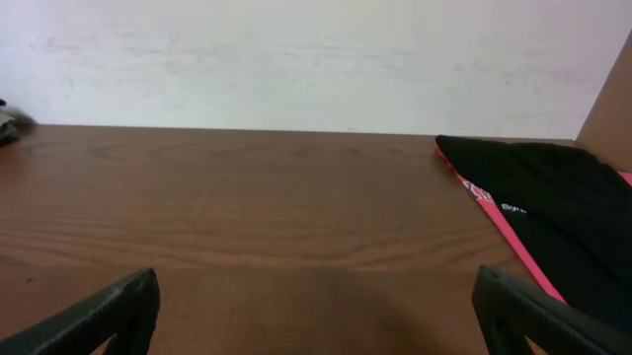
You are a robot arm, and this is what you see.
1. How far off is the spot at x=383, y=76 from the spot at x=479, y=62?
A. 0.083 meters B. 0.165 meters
B
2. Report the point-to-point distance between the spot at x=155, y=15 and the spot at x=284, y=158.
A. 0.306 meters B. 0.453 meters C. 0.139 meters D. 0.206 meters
A
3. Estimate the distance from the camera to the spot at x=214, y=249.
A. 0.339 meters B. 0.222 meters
A
